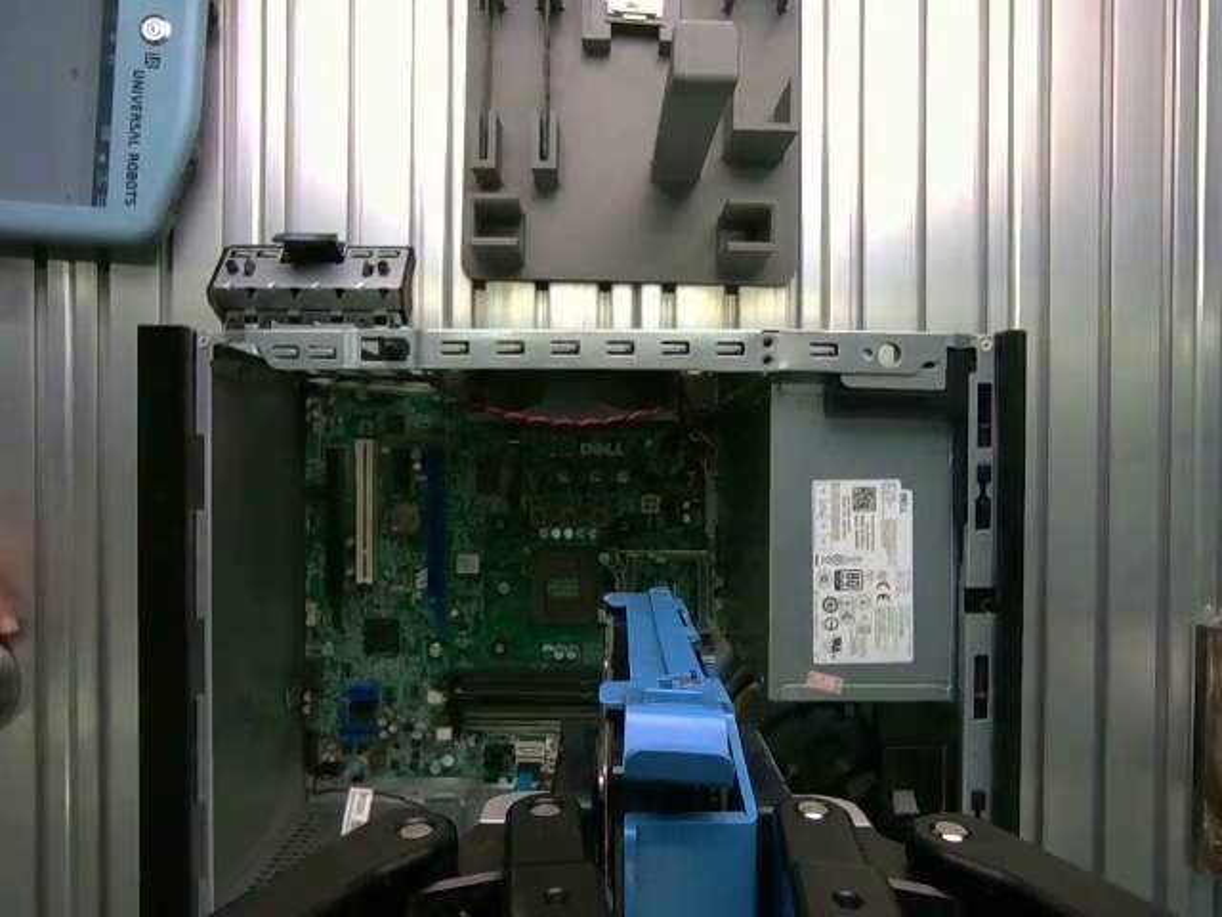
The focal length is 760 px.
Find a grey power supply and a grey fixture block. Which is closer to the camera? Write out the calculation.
Grey power supply: at (862, 591), depth ≈ 31.7 cm
Grey fixture block: at (631, 136), depth ≈ 46.6 cm
Comparison: 31.7 < 46.6
Closer: grey power supply
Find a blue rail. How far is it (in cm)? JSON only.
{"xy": [669, 738], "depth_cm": 12.0}
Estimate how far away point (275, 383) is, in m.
0.406
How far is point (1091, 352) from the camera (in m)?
0.478
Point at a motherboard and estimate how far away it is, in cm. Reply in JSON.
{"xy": [506, 556], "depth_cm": 45.5}
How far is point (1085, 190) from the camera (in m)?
0.478
